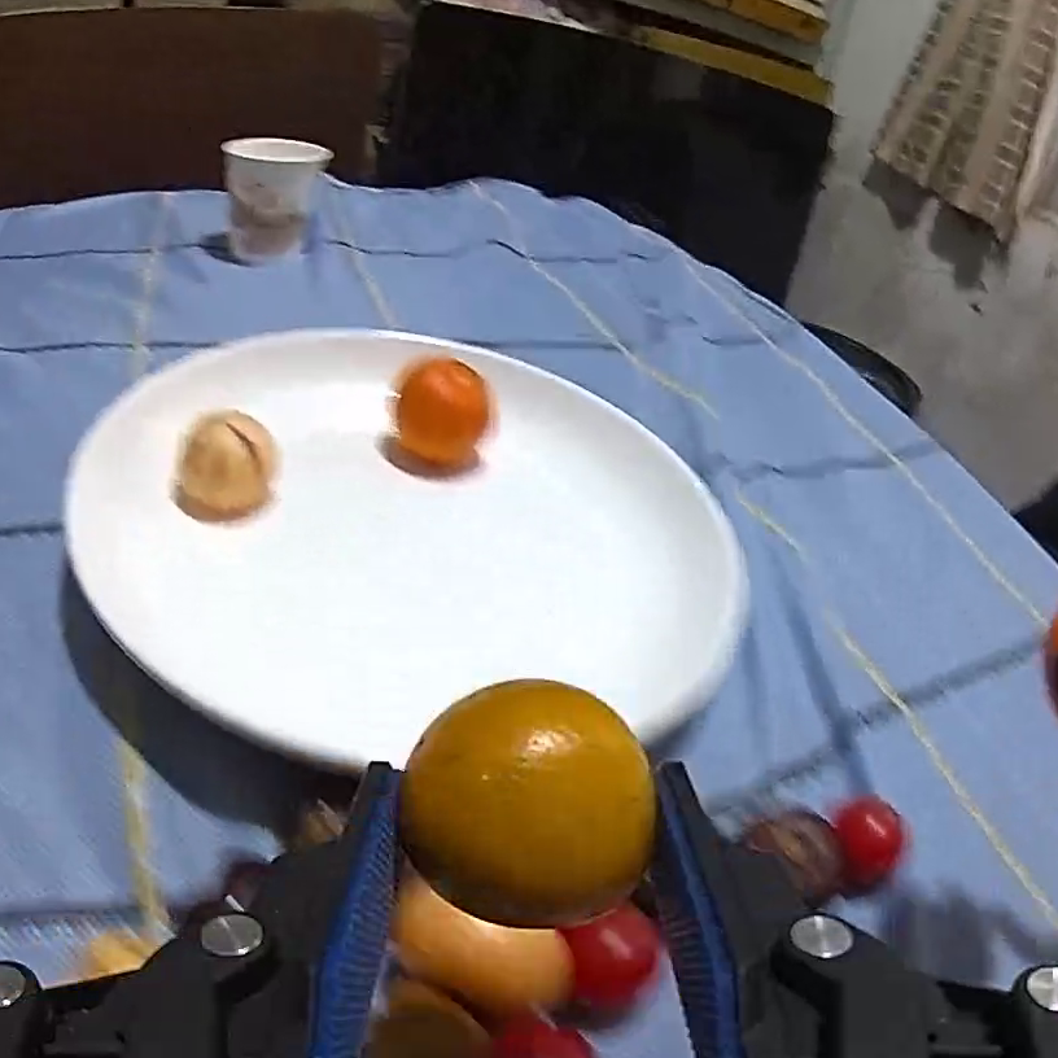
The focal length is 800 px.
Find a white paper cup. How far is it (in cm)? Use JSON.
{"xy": [271, 176], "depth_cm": 47.2}
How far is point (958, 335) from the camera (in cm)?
144.7
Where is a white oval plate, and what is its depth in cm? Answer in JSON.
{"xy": [379, 593], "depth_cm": 29.2}
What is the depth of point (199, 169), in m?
1.139
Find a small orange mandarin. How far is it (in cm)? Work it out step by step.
Pixel: (444, 399)
Endpoints: (442, 357), (442, 467)
Span in pixels = 467 - 357 = 110 px
True span ≈ 4.9 cm
Depth = focal length * true span / span in pixels = 800 * 4.9 / 110 = 35.6 cm
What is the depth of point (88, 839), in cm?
19.6
